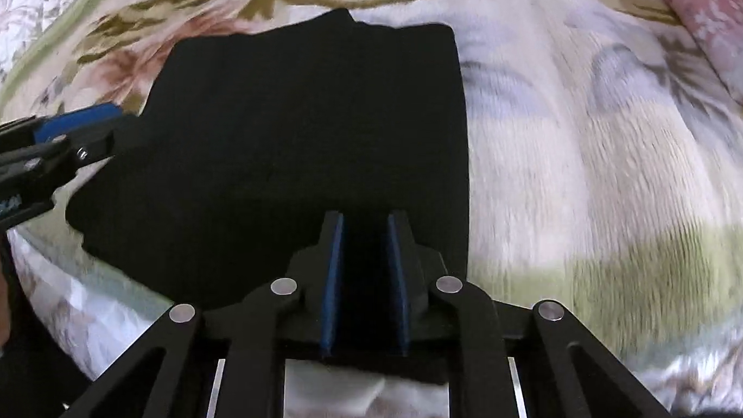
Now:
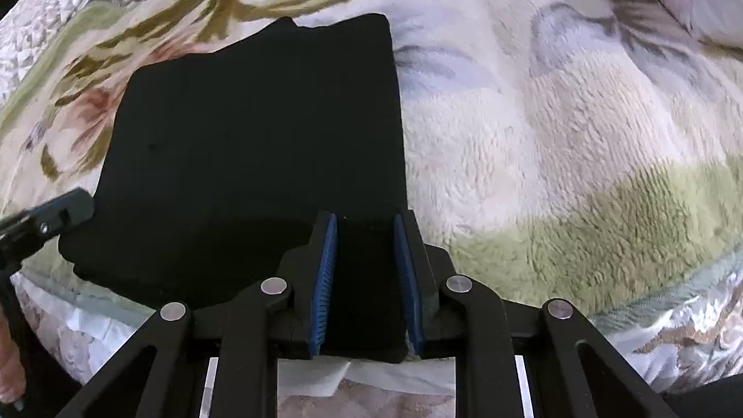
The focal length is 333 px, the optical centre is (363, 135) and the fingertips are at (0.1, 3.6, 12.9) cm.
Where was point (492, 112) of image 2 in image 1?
[551, 145]
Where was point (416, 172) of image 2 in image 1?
[477, 197]
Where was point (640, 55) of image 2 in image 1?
[686, 109]
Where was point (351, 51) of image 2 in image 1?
[416, 58]
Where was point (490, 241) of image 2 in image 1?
[540, 275]
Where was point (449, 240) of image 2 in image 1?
[504, 271]
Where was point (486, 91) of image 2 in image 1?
[545, 122]
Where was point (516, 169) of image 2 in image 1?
[569, 207]
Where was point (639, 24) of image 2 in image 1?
[687, 76]
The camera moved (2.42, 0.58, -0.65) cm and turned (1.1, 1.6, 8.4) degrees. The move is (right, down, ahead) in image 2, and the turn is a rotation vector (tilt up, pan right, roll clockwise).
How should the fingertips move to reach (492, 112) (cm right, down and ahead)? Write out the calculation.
Same point in image 1: (551, 145)
Lens distortion: too large to triangulate
Depth ≈ 14.9 cm
Right of the camera ≈ 6.1 cm
Down from the camera ≈ -1.1 cm
Offset = (right, down, depth) − fingertips = (6.1, -1.1, 14.9) − (0.1, 3.6, 12.9) = (6.0, -4.7, 2.0) cm
Between the fingers? no
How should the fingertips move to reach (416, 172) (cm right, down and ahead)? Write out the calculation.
Same point in image 1: (477, 197)
Lens distortion: too large to triangulate
Depth ≈ 13.8 cm
Right of the camera = (x − centre x) × depth / focal length = (416 − 363) × 13.8 / 333 = 2.2 cm
Down from the camera = (y − centre y) × depth / focal length = (172 − 135) × 13.8 / 333 = 1.5 cm
Offset = (right, down, depth) − fingertips = (2.2, 1.5, 13.8) − (0.1, 3.6, 12.9) = (2.1, -2.1, 0.9) cm
Between the fingers? maybe
